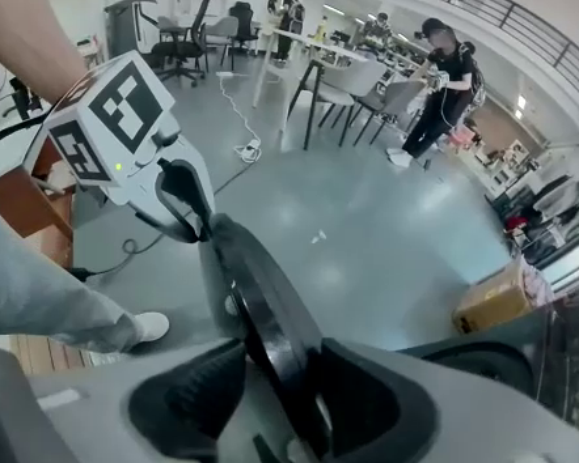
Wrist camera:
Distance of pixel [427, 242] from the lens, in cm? 135.5
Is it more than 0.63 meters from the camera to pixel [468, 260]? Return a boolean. true
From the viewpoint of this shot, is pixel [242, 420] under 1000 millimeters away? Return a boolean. true
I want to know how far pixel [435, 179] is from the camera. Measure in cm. 209.6
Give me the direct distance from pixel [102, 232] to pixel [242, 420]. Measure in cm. 108.2
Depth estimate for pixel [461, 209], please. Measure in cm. 192.1
